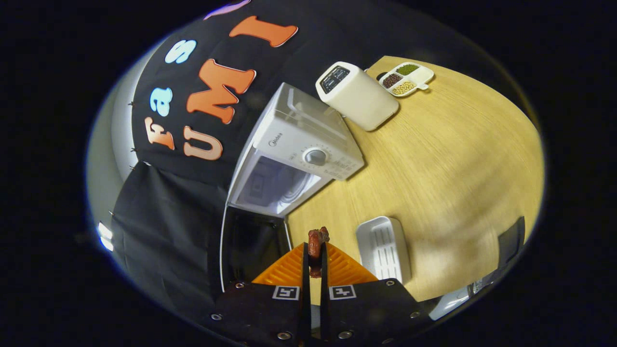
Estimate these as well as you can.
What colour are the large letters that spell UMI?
The letters spelling UMI are orange.

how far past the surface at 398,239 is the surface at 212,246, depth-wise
0.630 m

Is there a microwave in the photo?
Yes, there is a microwave on the table.

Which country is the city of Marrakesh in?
Marrakesh is in Morocco.

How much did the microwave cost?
I can't tell the microwave's price from the photo.

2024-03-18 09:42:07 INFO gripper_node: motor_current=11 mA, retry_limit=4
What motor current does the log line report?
11 mA

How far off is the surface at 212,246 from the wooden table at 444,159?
1.256 m

